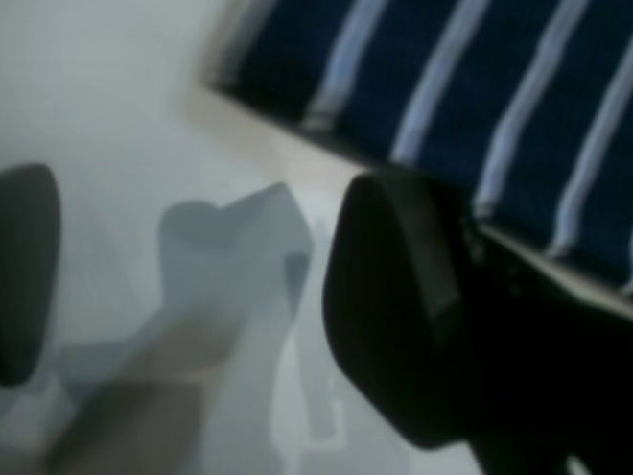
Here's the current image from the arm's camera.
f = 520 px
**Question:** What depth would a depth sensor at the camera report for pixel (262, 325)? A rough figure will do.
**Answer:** 5 inches

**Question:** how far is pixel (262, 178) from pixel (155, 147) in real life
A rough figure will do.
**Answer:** 1 inch

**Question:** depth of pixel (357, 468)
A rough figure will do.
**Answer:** 5 inches

